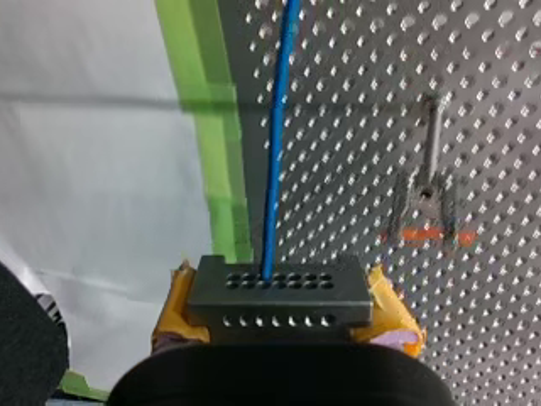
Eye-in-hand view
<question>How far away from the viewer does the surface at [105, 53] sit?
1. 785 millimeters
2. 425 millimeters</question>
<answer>2</answer>
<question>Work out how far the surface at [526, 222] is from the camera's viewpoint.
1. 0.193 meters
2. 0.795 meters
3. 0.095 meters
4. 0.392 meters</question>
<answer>4</answer>
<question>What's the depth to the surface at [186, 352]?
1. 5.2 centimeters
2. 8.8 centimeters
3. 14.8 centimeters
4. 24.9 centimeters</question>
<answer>2</answer>
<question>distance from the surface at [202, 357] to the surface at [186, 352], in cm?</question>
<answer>0.3 centimeters</answer>
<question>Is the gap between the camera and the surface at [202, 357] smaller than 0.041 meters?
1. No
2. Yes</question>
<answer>1</answer>
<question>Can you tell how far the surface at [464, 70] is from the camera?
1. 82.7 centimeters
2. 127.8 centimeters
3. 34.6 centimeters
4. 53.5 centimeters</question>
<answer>3</answer>
